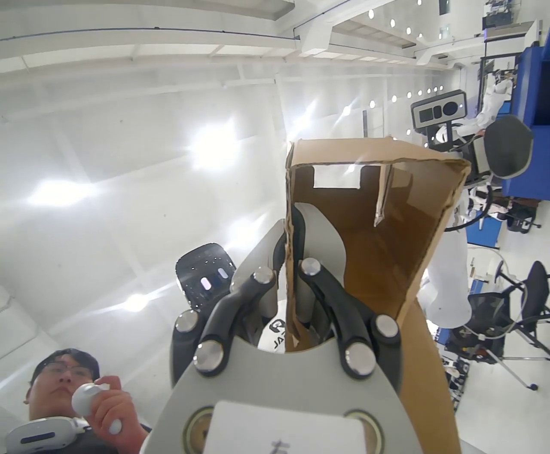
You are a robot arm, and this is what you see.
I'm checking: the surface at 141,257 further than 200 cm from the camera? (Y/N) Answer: Y
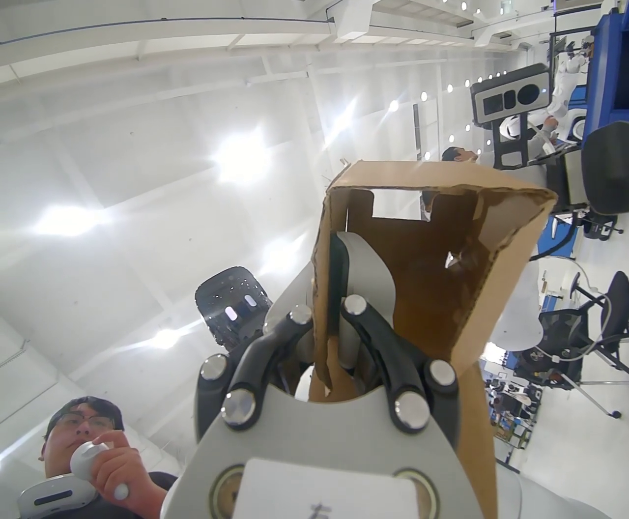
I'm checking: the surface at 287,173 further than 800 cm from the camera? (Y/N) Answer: N
